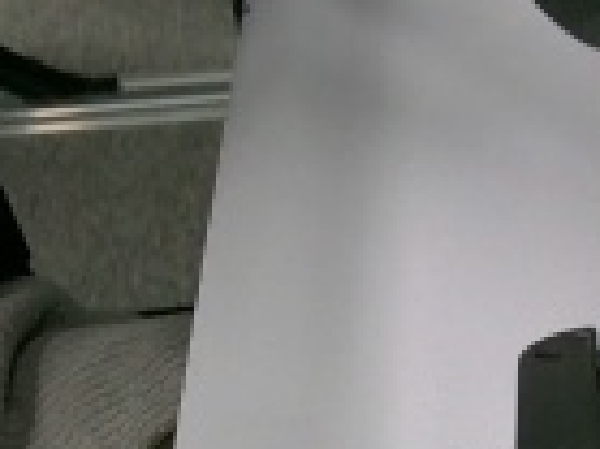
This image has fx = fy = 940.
Of the spot at pixel (334, 110) and the spot at pixel (282, 304), the camera is farther from the spot at pixel (334, 110).
Of the spot at pixel (330, 131) and the spot at pixel (550, 390), the camera is farther from the spot at pixel (330, 131).
Of the spot at pixel (571, 92) and the spot at pixel (105, 140), the camera is farther from the spot at pixel (105, 140).
